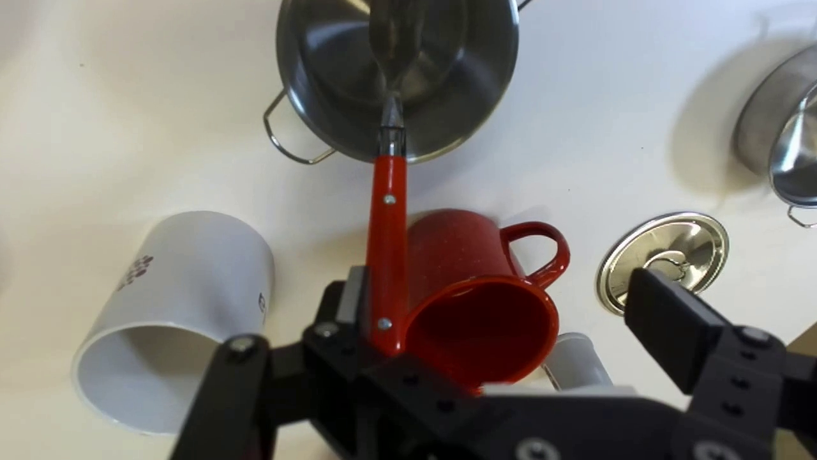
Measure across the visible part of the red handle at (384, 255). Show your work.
Actual size ≈ 1.5 cm
Edges: (366, 255), (406, 255)
Size in the image = 406 − 366 = 40 px
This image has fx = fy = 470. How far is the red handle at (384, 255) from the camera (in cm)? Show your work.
Depth = focal length × actual size / size in the image = 470 × 1.5 / 40 = 17.6 cm
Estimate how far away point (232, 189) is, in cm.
27.8
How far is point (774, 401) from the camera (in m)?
0.09
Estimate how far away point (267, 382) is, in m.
0.10
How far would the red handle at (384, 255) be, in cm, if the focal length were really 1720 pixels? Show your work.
Depth = focal length × actual size / size in the image = 1720 × 1.5 / 40 = 64.5 cm
